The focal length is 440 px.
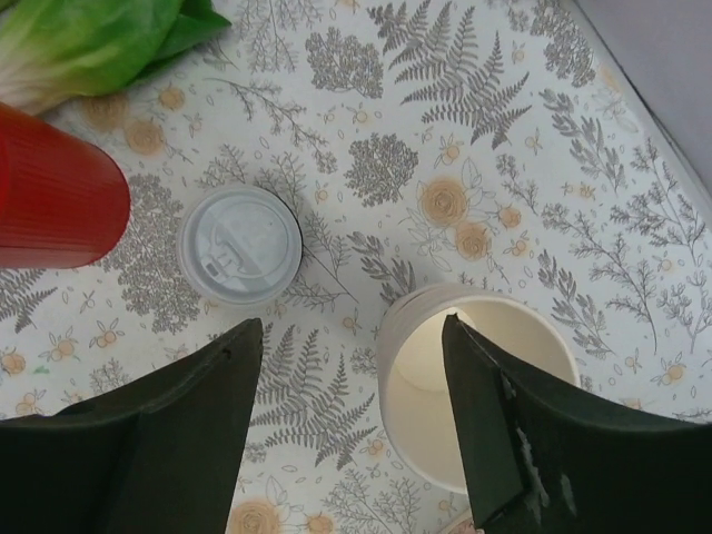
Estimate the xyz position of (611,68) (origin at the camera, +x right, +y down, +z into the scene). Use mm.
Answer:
(219, -175, 371)

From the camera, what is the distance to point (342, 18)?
1.177 feet

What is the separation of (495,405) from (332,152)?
0.984ft

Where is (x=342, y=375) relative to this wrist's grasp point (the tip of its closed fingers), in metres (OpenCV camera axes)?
(-0.011, 0.067, 0.216)

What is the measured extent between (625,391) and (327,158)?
0.325m

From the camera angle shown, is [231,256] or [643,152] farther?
[643,152]

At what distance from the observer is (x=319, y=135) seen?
36.0 cm

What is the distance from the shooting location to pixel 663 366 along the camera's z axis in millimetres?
377

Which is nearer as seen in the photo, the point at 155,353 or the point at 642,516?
the point at 642,516

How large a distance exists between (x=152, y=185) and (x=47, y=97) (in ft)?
0.300

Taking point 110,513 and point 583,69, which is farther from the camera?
point 583,69

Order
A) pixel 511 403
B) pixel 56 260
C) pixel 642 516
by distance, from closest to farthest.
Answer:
1. pixel 642 516
2. pixel 511 403
3. pixel 56 260

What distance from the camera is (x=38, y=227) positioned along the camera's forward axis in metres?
0.254

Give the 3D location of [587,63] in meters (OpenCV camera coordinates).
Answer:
(0.197, -0.177, 0.369)

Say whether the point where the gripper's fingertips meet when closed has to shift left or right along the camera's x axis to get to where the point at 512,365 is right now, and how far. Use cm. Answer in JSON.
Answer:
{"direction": "right", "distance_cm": 3.8}

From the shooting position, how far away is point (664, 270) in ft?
1.231

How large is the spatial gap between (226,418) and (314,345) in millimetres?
255

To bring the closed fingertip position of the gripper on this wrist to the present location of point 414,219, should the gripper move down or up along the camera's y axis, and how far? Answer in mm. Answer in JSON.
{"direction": "up", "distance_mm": 63}

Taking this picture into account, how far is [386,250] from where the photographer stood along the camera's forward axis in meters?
0.364

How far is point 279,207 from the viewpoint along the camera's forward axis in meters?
0.331

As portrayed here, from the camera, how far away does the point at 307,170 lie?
0.360m

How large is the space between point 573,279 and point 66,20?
42.5 centimetres

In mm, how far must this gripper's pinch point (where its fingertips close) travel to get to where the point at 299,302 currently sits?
218

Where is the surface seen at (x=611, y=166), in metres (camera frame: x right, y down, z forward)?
(0.218, -0.090, 0.371)

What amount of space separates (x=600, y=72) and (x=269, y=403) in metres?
0.396

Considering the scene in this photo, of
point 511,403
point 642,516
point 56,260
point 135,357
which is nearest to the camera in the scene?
point 642,516

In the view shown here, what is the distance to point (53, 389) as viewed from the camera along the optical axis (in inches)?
13.96
